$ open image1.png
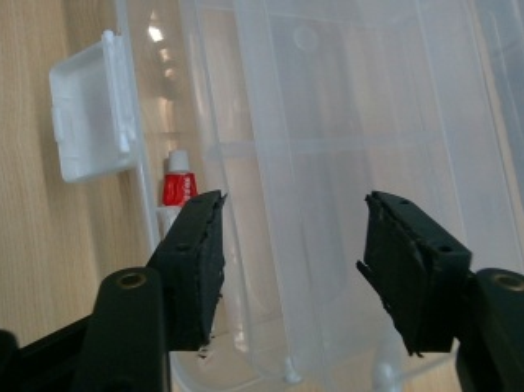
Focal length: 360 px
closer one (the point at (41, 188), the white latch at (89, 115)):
The white latch at (89, 115).
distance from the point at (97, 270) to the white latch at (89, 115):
106 mm.
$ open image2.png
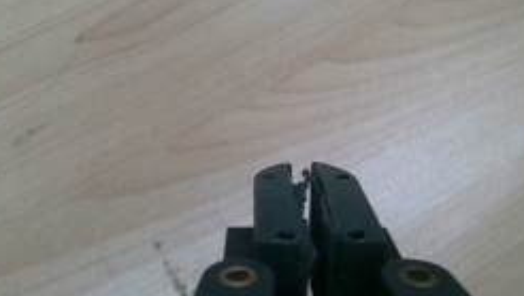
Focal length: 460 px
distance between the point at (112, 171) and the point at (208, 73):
47 mm.
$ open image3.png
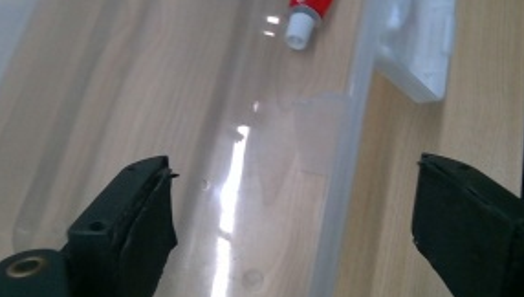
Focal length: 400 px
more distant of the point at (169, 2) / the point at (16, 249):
The point at (169, 2).
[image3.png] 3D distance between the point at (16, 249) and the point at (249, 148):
152 mm.
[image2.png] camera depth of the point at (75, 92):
159 mm.
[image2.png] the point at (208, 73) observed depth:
164 mm.
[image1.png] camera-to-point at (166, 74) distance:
286 mm.
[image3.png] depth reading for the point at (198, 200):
230 mm.
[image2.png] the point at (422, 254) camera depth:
139 mm.
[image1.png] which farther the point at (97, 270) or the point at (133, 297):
The point at (97, 270).
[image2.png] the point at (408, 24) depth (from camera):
175 mm.
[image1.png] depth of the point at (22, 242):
223 mm.
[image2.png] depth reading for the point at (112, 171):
147 mm.
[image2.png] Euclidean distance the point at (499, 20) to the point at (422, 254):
97 mm.
